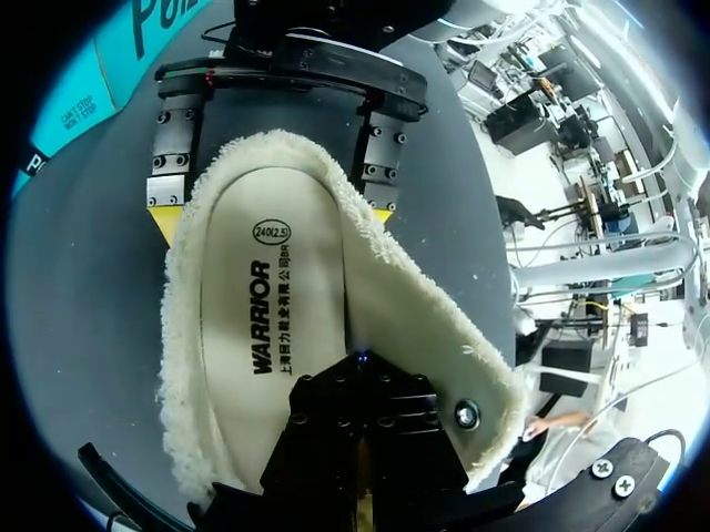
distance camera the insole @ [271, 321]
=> around 94 millimeters
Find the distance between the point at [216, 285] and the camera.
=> around 86 millimeters
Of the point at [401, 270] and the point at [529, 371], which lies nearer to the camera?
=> the point at [401, 270]
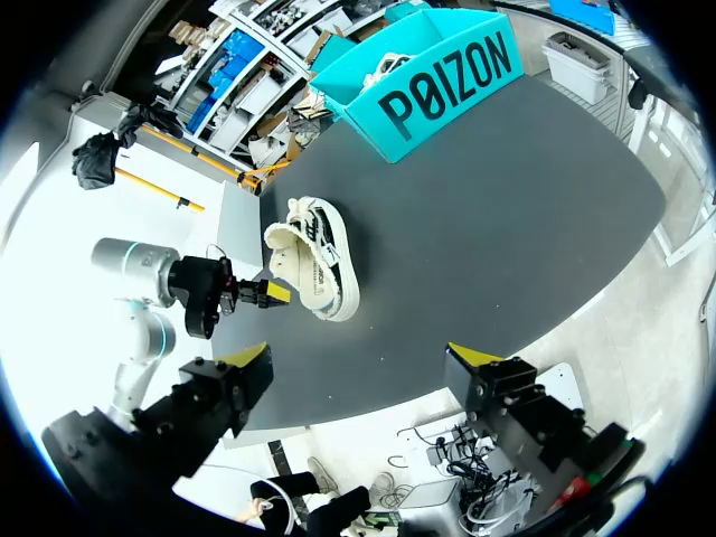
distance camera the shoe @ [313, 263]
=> around 374 millimeters
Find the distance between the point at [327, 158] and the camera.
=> around 551 millimeters
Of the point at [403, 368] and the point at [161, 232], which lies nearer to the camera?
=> the point at [403, 368]
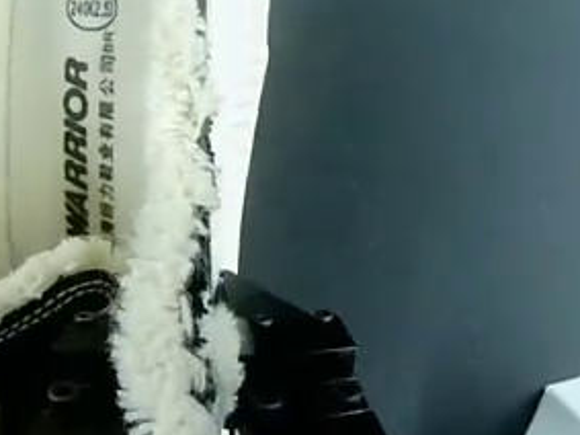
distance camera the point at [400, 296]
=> around 192 millimeters
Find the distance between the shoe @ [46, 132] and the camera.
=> around 104 millimeters
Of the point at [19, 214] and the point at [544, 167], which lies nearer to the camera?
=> the point at [19, 214]
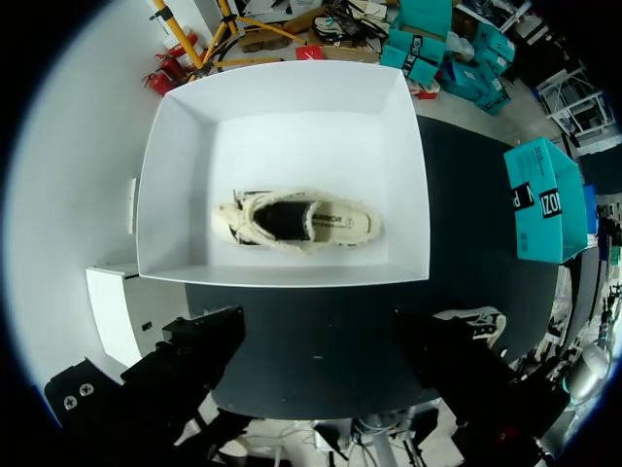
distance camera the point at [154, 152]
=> around 224 millimeters
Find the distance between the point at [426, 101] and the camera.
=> around 799 millimeters
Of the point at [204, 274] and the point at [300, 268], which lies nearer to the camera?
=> the point at [204, 274]
